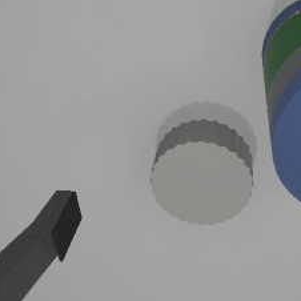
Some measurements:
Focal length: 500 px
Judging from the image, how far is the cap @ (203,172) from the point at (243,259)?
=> 87 mm
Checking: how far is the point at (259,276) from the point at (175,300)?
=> 62 mm
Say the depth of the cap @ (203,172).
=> 249 mm
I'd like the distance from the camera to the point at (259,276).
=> 313 mm
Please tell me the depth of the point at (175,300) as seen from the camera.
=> 336 mm
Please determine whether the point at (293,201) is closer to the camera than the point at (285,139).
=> nope
